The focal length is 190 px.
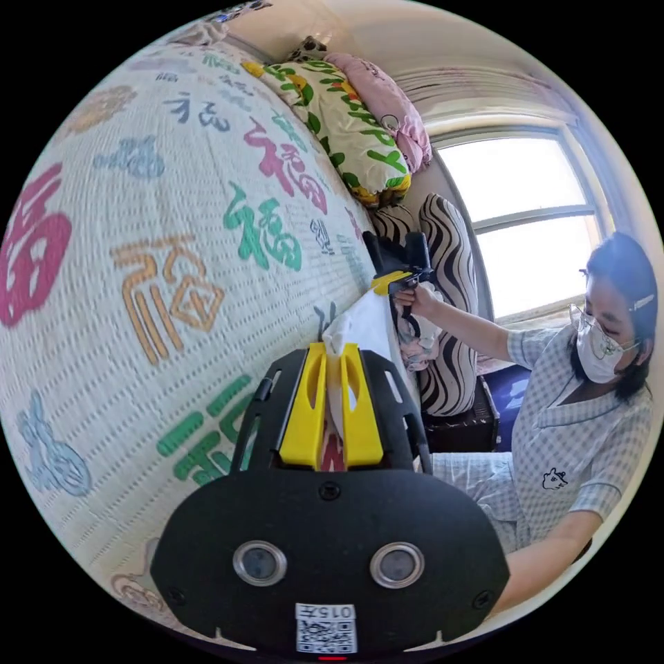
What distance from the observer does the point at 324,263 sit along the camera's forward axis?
0.275m

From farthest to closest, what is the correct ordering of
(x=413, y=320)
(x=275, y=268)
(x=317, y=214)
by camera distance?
(x=413, y=320) → (x=317, y=214) → (x=275, y=268)

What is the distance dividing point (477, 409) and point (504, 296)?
965 millimetres

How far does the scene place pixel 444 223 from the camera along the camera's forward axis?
0.689 m

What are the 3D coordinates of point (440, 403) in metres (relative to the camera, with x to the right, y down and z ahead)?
(0.425, 0.263, 0.702)

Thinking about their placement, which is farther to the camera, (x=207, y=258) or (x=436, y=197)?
(x=436, y=197)

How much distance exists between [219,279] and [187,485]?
142 mm

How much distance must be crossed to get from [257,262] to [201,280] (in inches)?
2.35

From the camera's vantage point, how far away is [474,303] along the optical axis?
70.8 centimetres

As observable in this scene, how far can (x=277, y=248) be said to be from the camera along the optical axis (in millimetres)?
188

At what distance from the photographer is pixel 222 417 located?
0.110 metres

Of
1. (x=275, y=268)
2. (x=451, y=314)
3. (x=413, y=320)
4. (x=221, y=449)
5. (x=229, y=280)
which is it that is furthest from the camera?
(x=413, y=320)

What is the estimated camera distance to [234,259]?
0.461 ft

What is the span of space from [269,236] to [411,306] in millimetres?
383

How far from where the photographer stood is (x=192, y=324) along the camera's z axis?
0.347 ft

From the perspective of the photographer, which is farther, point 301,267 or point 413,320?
point 413,320

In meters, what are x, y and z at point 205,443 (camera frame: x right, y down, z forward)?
(-0.082, 0.065, 0.095)

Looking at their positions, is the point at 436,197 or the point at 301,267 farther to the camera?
the point at 436,197

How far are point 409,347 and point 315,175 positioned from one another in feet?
1.852

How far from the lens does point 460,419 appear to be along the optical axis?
760mm

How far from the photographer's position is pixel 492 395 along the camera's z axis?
816mm

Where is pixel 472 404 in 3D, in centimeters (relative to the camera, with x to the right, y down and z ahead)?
(66.0, 31.5, 77.1)

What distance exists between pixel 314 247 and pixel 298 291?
0.094 m
